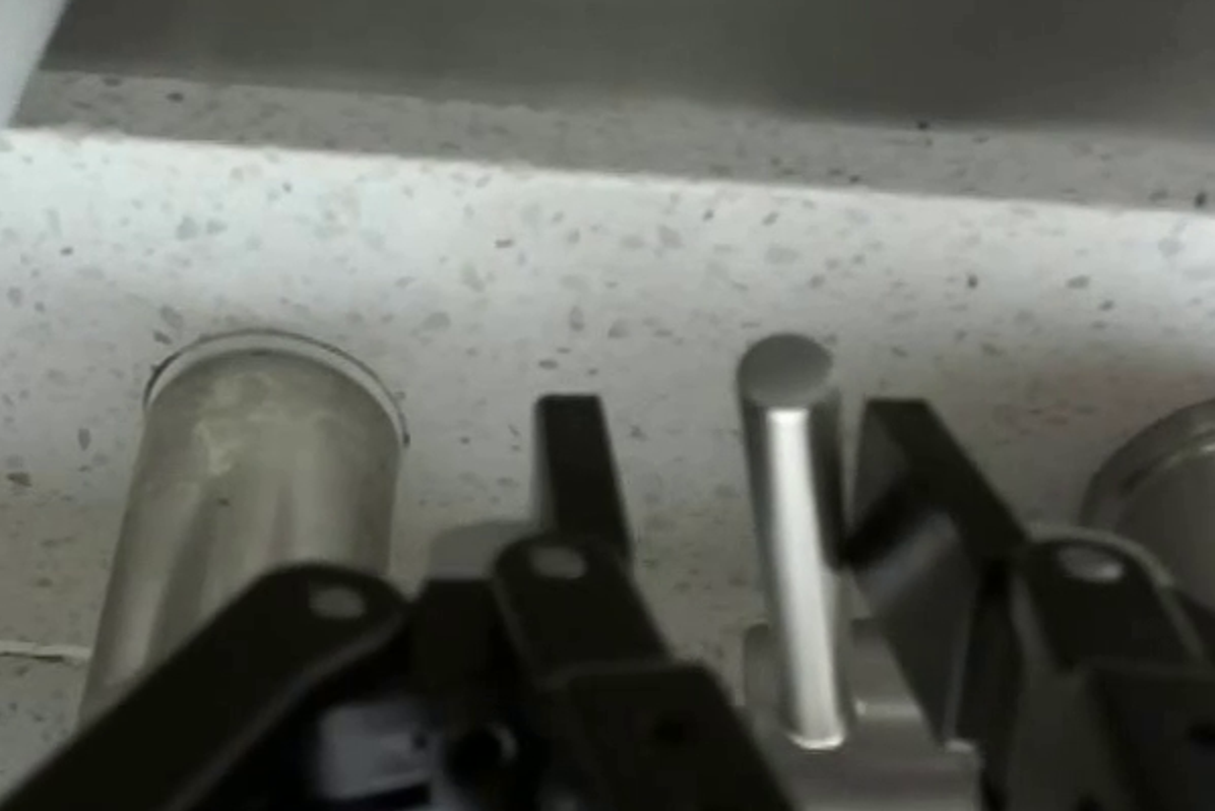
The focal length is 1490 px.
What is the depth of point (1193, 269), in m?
0.224
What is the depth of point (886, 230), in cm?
22.3
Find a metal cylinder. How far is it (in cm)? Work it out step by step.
Pixel: (267, 450)
Edges: (124, 509), (384, 566)
Size in pixels = sqrt((384 - 124)^2 + (566 - 509)^2) = 266 px
Physical size: about 4.1 cm
Depth = focal length * physical size / size in pixels = 1490 * 4.1 / 266 = 23.0 cm
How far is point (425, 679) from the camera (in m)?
0.119
